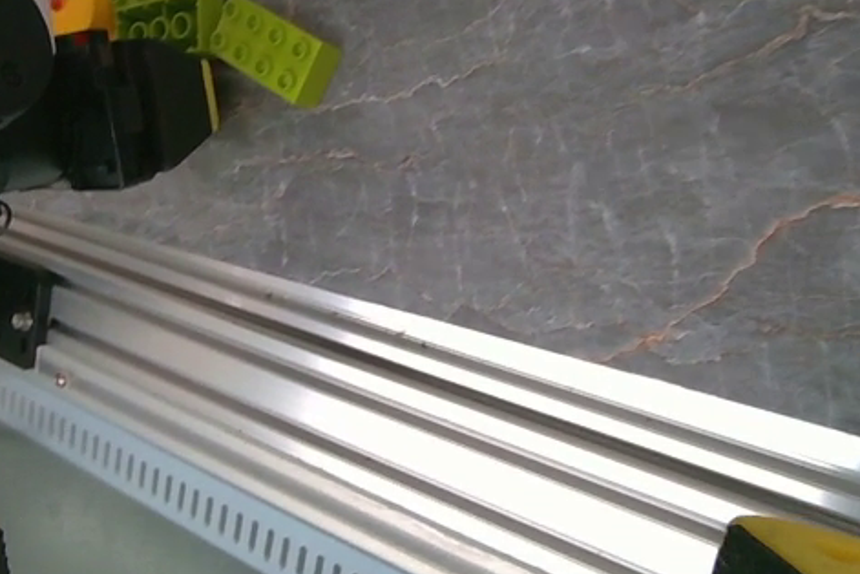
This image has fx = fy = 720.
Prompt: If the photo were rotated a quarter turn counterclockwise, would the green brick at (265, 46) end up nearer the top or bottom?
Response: bottom

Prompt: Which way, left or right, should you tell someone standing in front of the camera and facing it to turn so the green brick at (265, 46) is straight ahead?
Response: right

